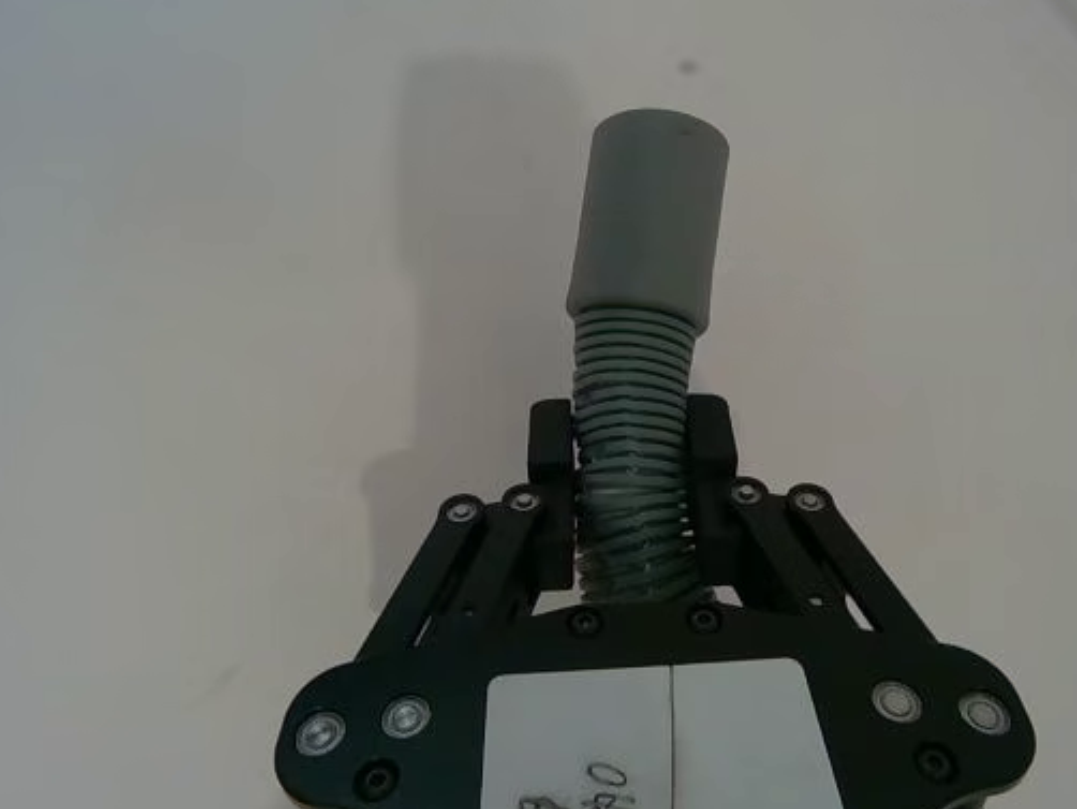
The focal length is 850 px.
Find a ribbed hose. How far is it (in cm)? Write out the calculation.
Pixel: (631, 352)
Edges: (579, 455), (682, 452)
Size in pixels = √((682 - 579)² + (455 - 452)²) = 103 px
True size ≈ 1.9 cm
Depth = focal length · true size / size in pixels = 850 · 1.9 / 103 = 15.7 cm
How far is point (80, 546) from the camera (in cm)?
16.3
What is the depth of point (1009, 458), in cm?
20.7
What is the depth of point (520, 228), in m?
0.196
